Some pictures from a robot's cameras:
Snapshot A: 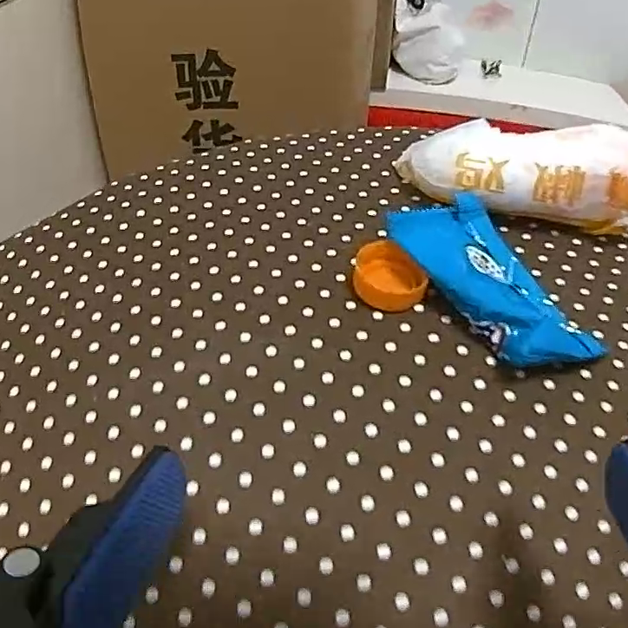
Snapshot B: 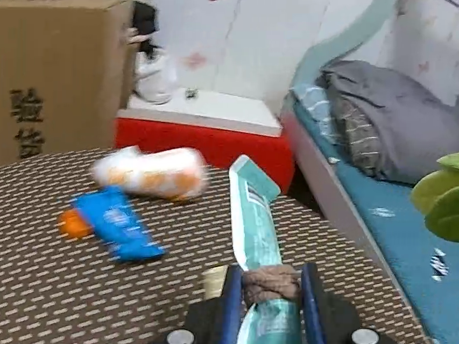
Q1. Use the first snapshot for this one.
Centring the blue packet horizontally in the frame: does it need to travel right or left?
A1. Left

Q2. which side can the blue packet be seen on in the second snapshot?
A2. Left

